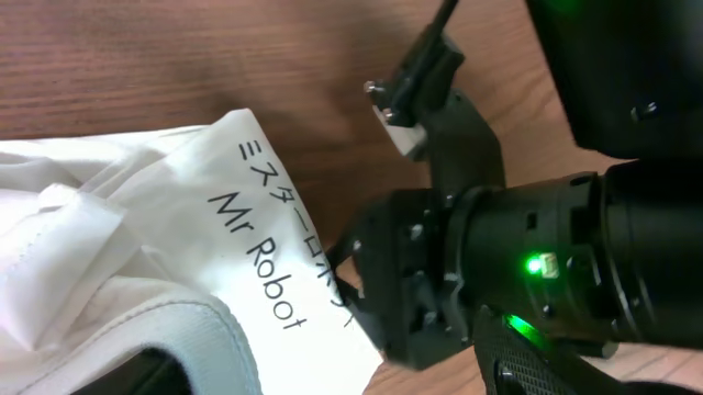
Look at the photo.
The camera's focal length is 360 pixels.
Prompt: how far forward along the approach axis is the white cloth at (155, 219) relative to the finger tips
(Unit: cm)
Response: 7.7 centimeters

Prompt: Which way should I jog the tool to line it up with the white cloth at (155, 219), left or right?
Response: Left

